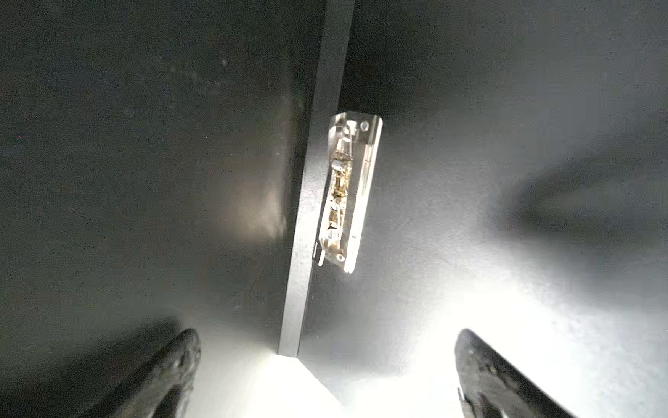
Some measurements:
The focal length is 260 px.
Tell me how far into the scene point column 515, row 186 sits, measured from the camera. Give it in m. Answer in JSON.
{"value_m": 0.111}

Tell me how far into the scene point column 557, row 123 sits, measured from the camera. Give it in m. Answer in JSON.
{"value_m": 0.103}

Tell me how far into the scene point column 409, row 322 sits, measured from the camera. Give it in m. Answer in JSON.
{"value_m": 0.145}

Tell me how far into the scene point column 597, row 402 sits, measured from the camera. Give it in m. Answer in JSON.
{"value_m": 0.108}

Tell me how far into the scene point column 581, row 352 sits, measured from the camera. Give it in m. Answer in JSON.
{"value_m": 0.108}

